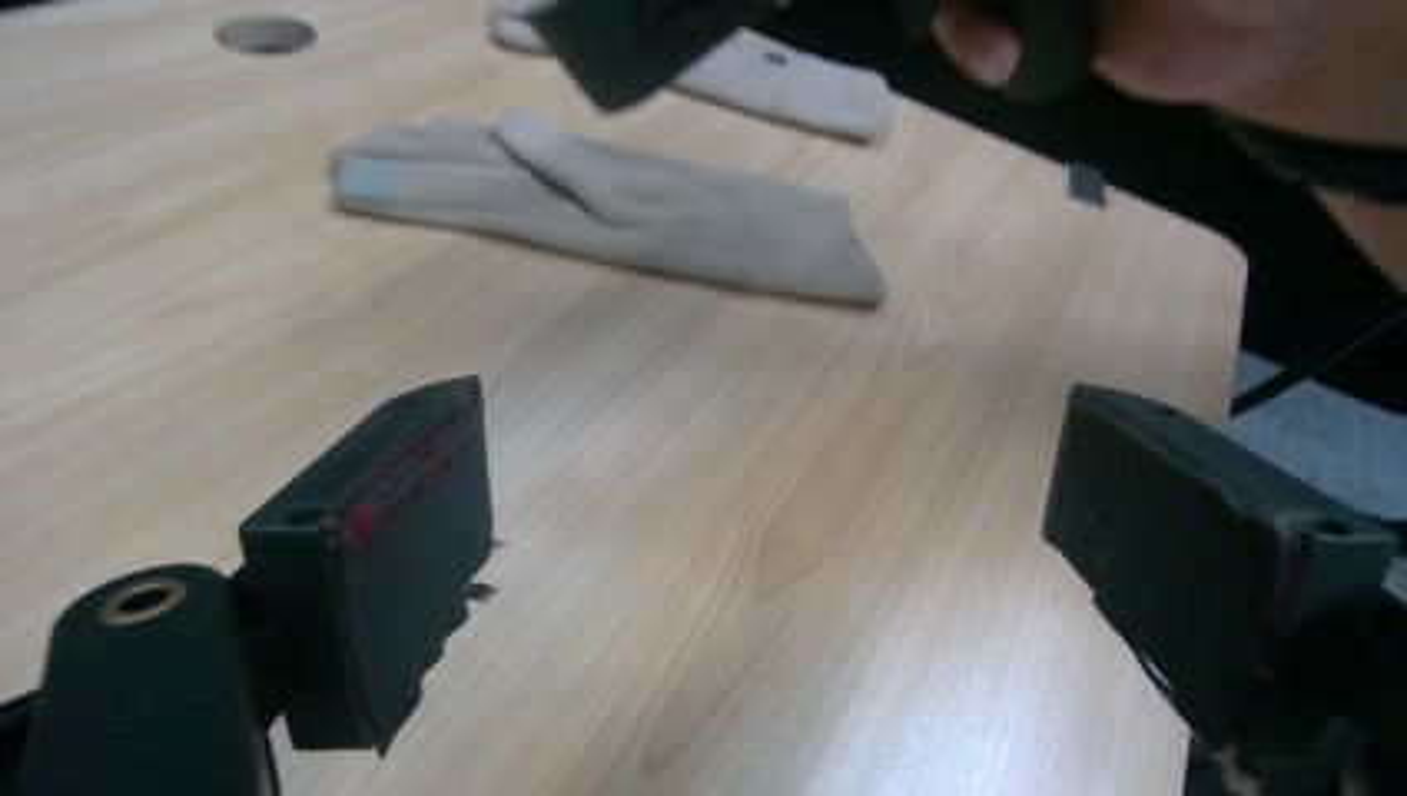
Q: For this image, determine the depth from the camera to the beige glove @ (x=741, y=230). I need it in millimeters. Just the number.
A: 328
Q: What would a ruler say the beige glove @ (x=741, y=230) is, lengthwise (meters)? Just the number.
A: 0.238
